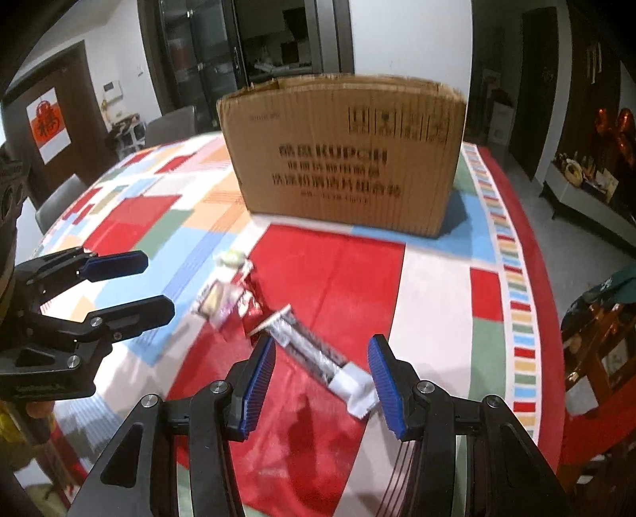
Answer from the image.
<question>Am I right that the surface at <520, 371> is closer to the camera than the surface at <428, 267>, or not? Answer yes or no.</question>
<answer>Yes.</answer>
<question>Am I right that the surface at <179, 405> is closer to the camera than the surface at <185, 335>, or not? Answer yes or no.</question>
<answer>Yes.</answer>
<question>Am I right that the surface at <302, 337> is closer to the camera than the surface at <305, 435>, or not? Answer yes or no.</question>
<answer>No.</answer>
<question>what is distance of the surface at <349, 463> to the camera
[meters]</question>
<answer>0.126</answer>
